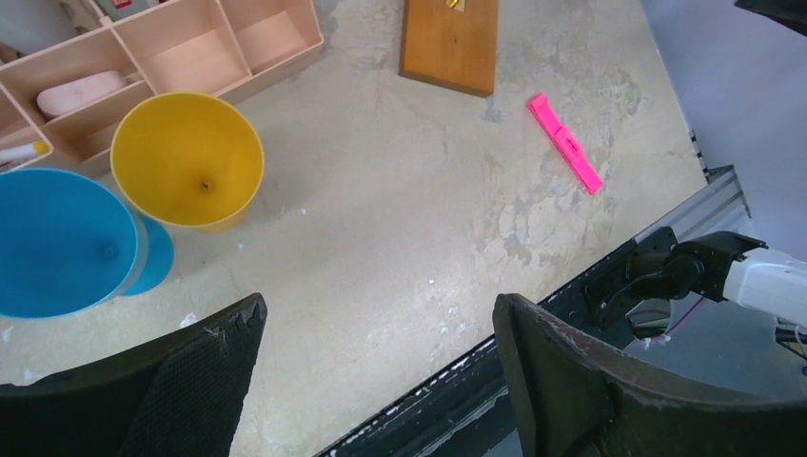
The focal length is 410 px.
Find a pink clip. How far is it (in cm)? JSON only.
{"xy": [559, 132], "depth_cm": 55.1}
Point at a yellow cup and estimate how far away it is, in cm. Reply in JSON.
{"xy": [186, 156], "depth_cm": 31.1}
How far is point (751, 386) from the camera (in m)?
0.669
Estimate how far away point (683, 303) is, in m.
0.625
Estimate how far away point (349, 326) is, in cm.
44.1
